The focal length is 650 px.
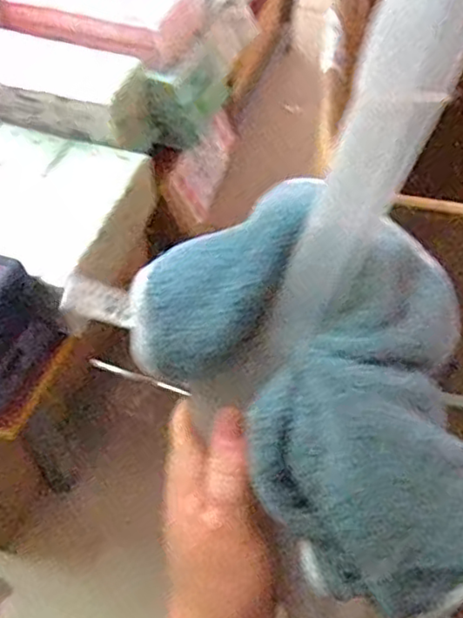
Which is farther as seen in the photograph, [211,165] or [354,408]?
[211,165]

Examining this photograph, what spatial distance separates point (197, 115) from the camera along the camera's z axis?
64.5cm

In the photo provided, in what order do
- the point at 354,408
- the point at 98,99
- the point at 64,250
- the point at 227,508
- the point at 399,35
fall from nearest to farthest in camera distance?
the point at 399,35
the point at 354,408
the point at 227,508
the point at 64,250
the point at 98,99

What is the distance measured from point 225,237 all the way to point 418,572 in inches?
6.48

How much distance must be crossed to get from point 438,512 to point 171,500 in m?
0.12

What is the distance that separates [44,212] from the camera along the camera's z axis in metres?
0.54

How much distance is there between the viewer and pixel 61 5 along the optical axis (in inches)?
24.10

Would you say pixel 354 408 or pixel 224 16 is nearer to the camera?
pixel 354 408

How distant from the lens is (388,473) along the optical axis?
0.27 m

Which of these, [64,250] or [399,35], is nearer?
[399,35]

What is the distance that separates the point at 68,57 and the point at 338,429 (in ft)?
1.56

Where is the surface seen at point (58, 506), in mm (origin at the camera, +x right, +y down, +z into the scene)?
(-242, 277, 901)

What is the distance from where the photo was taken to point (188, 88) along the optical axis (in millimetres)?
634

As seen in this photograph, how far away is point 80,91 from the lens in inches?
22.59

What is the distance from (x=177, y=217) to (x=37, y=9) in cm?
47.6

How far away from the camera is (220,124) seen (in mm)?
1175

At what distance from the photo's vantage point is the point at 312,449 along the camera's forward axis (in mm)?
272

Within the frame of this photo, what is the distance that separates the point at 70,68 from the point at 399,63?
44.0cm

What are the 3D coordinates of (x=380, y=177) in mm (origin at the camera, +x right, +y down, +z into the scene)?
(57, -50, 250)

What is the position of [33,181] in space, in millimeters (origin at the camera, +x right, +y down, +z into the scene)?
(-173, -111, 563)

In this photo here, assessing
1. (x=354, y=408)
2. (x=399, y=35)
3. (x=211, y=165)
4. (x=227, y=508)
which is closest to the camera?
(x=399, y=35)

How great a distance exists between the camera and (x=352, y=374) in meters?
0.27

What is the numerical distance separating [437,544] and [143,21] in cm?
50.7
